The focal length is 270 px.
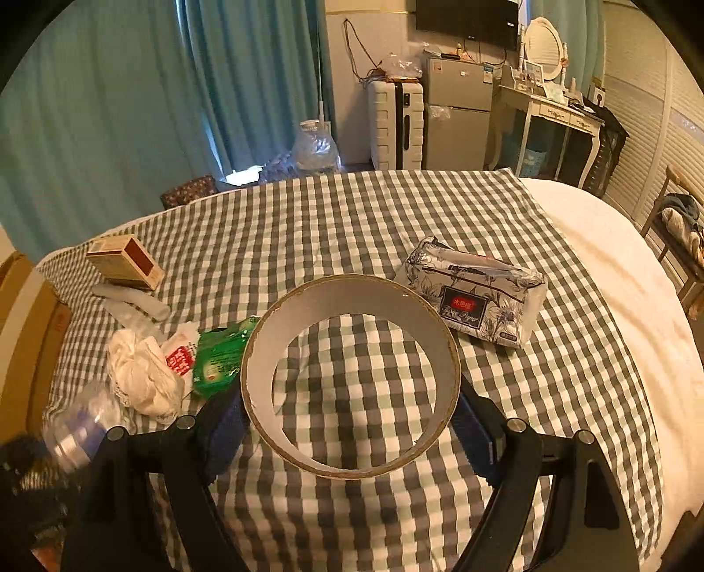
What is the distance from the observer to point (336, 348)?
187mm

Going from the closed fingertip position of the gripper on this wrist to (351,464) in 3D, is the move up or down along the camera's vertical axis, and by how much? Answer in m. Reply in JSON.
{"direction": "down", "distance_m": 0.065}

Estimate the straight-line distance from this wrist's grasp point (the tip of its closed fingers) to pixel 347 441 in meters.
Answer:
0.06

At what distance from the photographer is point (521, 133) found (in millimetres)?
1186

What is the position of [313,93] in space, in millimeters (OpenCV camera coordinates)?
(-245, -1248, 1344)

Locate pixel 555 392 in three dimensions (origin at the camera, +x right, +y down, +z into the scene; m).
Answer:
(0.151, 0.075, 0.150)

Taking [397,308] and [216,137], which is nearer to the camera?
[397,308]

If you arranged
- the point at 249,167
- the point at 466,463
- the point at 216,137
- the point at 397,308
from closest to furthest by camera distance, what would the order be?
the point at 397,308
the point at 466,463
the point at 216,137
the point at 249,167

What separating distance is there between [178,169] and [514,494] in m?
1.72

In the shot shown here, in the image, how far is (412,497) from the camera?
4.75 inches

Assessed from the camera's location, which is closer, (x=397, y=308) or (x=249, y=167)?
(x=397, y=308)

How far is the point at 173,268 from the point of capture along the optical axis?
0.26 metres

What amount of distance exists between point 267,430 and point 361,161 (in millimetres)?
1848

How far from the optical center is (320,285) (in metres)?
0.10

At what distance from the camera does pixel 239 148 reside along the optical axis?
157.6 centimetres

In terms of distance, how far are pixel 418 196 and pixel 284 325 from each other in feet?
0.81

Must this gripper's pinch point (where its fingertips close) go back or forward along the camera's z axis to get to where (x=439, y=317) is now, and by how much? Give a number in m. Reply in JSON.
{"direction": "back", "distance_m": 0.032}

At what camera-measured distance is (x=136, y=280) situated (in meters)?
0.23

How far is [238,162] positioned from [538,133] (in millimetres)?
2075

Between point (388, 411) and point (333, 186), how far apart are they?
0.848 feet

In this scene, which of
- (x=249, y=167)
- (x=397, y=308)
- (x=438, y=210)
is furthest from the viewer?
(x=249, y=167)

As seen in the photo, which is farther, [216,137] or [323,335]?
[216,137]

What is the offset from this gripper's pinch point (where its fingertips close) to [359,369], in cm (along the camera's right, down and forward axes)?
(0.4, 1.4, 4.5)

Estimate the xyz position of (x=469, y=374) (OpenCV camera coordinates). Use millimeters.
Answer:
(82, 57, 171)

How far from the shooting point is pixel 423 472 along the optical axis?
0.13 meters

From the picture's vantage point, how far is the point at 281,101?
53.93 inches

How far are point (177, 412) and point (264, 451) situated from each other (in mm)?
80
